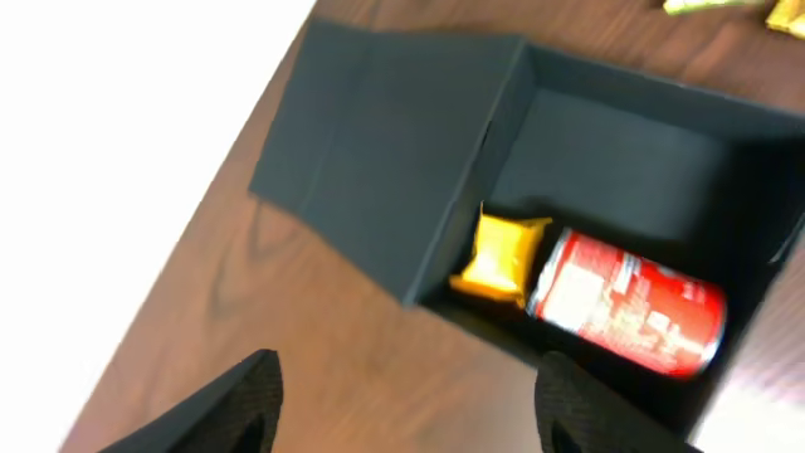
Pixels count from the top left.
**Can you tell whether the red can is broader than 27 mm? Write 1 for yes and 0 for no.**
1

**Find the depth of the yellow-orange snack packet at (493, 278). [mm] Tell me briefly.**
Roughly 321 mm.

